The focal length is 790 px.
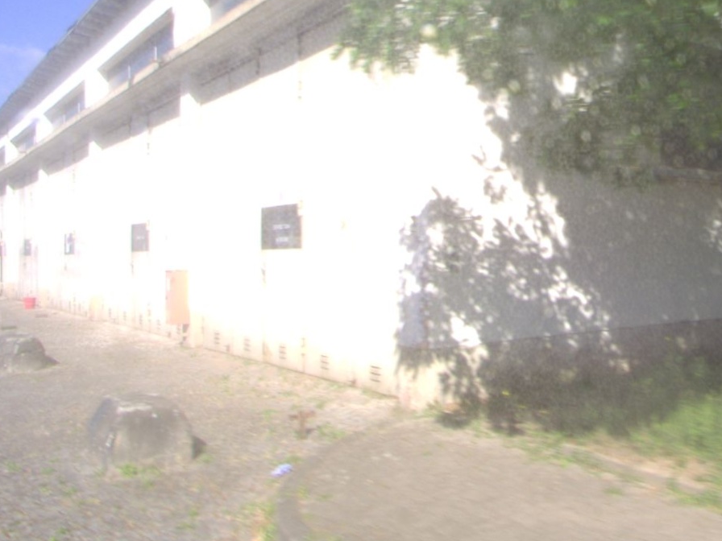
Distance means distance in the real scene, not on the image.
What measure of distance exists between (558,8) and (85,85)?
17.2 meters

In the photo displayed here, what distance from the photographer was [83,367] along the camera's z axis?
10384mm

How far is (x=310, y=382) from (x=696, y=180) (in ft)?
14.9

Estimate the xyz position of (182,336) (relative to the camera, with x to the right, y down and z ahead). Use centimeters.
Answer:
(-258, 95, 1272)

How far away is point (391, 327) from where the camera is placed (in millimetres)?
7210

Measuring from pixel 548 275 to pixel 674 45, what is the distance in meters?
3.24

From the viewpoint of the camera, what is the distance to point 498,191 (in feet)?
22.0

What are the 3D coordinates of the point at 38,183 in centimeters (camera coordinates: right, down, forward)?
(-874, -236, 2418)

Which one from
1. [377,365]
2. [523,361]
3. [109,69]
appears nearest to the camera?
[523,361]

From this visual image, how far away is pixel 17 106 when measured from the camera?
25.0 metres

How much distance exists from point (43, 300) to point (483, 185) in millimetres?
18167

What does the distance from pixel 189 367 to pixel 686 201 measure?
608cm

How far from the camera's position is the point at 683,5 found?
2290 mm

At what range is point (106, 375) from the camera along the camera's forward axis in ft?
31.9

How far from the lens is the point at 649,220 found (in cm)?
756

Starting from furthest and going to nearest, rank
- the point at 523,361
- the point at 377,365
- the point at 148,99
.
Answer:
the point at 148,99, the point at 377,365, the point at 523,361

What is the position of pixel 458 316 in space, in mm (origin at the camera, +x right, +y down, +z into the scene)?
(808, 365, 6502)

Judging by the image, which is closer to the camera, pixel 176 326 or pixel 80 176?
pixel 176 326

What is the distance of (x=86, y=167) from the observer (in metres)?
18.5

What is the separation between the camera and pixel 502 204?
22.1ft

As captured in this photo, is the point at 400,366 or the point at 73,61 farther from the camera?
the point at 73,61

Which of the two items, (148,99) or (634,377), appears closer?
(634,377)

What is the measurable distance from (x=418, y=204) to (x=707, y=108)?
2826 millimetres
